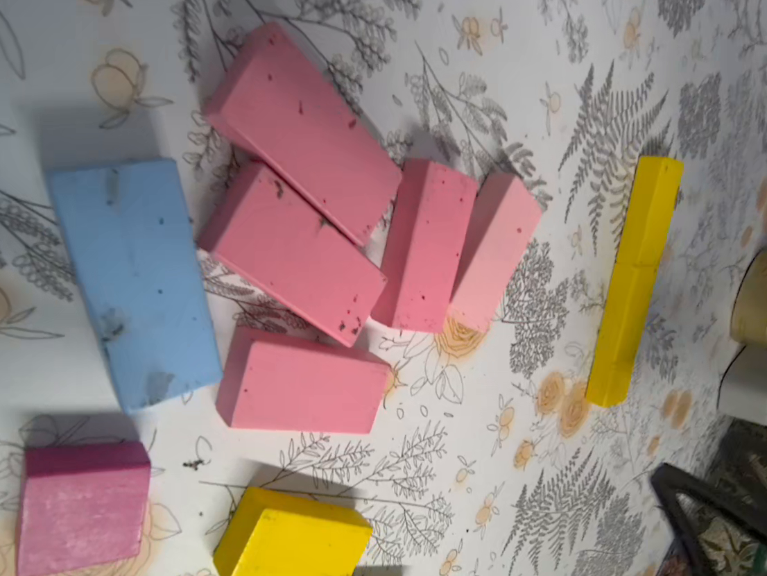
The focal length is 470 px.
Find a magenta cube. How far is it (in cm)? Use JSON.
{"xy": [84, 487], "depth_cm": 12.7}
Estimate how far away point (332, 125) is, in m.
0.142
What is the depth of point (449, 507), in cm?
26.4
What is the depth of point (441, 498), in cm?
25.6
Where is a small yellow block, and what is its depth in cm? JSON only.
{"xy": [658, 175], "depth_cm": 27.5}
